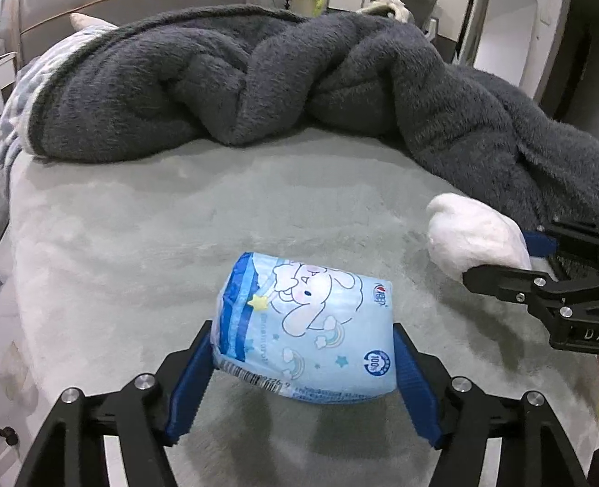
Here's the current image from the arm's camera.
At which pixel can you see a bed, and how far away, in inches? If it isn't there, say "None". 166,233, 7.8 inches
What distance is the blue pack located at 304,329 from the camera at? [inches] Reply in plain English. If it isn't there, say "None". In this image, the depth of the blue pack located at 304,329 is roughly 4.0 inches.
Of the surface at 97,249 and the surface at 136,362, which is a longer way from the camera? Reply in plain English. Looking at the surface at 97,249 and the surface at 136,362, the one further back is the surface at 97,249.
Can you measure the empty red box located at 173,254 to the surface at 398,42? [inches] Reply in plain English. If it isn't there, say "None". None
